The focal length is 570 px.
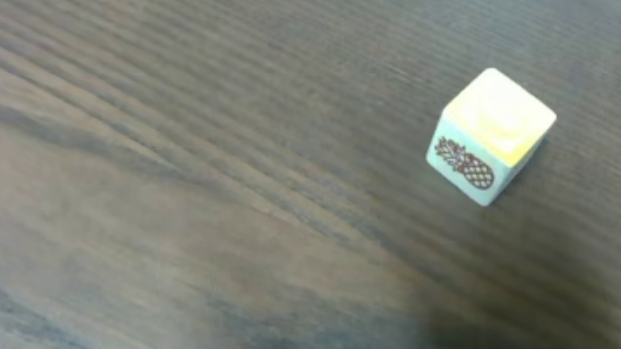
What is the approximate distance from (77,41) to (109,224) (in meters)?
0.079

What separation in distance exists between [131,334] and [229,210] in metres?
0.050

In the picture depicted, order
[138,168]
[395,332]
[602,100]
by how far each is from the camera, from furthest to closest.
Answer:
[602,100]
[138,168]
[395,332]

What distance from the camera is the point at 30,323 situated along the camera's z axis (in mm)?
177

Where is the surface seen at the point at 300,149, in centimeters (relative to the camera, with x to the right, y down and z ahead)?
(-0.3, -0.9, 21.0)

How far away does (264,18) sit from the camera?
240 millimetres

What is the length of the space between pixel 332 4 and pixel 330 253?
0.113m

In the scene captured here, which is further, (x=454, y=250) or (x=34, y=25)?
(x=34, y=25)

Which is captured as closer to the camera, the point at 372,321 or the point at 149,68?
the point at 372,321

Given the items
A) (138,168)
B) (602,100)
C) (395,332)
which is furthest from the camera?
(602,100)

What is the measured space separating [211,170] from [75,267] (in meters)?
0.053

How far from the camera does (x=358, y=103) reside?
0.220m

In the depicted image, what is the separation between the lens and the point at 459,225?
0.195 m

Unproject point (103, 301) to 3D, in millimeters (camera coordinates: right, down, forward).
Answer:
(-63, 39, 181)

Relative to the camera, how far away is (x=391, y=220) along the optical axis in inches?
7.71

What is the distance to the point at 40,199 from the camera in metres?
0.198

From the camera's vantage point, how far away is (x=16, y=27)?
23.4 centimetres

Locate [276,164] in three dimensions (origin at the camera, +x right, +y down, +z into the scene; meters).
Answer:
(-0.011, -0.003, 0.206)

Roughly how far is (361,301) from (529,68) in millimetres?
125

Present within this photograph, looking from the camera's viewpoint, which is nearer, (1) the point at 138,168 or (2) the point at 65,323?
(2) the point at 65,323

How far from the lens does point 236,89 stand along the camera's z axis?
222 mm

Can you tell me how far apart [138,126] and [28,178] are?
3.9 cm

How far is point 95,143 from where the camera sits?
0.209 m
